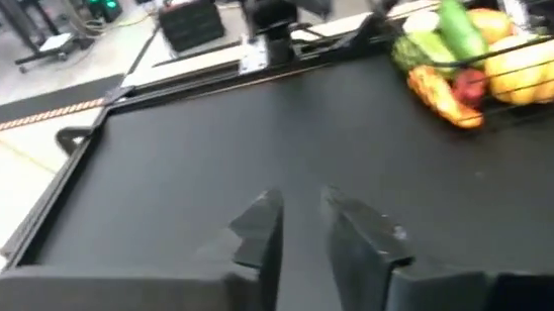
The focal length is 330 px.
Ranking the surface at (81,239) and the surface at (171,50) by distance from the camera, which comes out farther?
surface at (171,50)

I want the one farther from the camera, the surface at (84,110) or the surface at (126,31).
surface at (126,31)

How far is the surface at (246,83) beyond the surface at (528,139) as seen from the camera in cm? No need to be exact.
25

